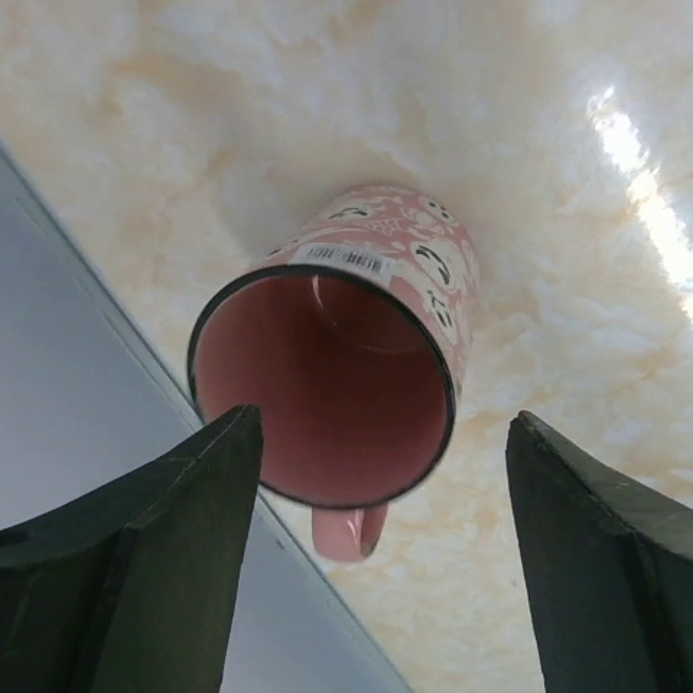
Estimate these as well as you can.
(1) Which statement about distance from the camera is true: the white barcode label near x=335, y=256 is nearer or the pink mug near x=331, y=338 is nearer?
Solution: the white barcode label is nearer
(2) If the gripper always grabs whichever remaining object is closest to the camera, would it grab the pink mug near x=331, y=338 later than the white barcode label near x=335, y=256?
Solution: yes
